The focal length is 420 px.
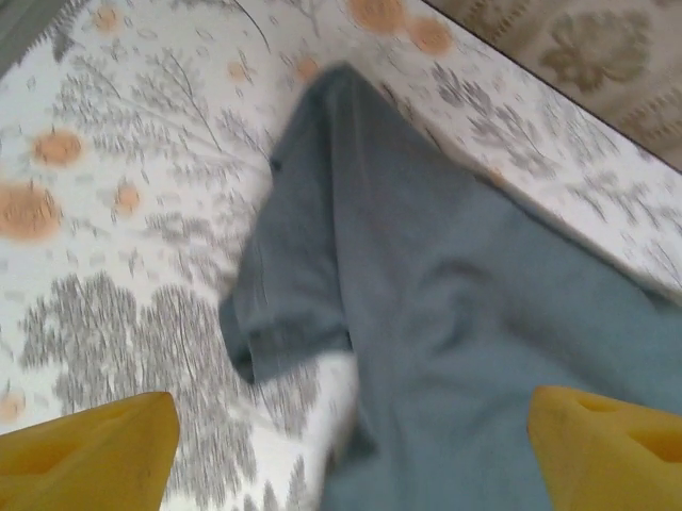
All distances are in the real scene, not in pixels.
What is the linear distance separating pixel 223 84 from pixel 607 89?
265 mm

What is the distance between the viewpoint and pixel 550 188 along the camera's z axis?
0.279 metres

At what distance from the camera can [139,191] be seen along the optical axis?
229mm

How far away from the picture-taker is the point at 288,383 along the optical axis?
230 mm

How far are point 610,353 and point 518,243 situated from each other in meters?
0.095

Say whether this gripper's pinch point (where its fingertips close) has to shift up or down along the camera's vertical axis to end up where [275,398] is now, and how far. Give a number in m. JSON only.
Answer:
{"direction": "down", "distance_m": 0.044}

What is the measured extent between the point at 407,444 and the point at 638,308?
182 millimetres

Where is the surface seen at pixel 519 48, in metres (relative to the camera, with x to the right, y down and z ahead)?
(0.127, -0.151, 0.299)

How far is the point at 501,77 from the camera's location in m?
0.284

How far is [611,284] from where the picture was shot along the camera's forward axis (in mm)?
277

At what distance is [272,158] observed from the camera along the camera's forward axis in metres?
0.245

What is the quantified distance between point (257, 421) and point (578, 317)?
0.692 feet

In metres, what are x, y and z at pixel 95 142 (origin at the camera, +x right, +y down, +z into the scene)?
(-0.138, -0.063, 0.228)

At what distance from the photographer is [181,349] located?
0.729 feet

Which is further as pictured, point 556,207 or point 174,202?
point 556,207

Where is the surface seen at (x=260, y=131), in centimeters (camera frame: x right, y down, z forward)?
(-5.0, -7.4, 24.6)

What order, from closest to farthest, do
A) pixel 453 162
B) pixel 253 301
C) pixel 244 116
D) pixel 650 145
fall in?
1. pixel 253 301
2. pixel 244 116
3. pixel 453 162
4. pixel 650 145

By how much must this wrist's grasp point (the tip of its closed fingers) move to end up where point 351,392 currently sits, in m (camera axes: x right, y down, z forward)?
(0.002, 0.043, 0.142)

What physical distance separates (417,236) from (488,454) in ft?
0.436

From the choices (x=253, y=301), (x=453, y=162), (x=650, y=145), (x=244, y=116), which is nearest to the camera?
(x=253, y=301)

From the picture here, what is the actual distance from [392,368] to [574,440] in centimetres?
16.6

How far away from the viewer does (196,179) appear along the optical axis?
0.773ft

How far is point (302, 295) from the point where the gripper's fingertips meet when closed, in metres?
0.143

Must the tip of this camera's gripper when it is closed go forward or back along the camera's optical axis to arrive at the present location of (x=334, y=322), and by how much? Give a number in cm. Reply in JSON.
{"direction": "forward", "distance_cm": 14.4}

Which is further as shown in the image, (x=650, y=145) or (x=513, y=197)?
(x=650, y=145)

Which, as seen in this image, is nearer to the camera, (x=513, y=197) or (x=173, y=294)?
(x=173, y=294)

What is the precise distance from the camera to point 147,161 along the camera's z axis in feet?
0.761
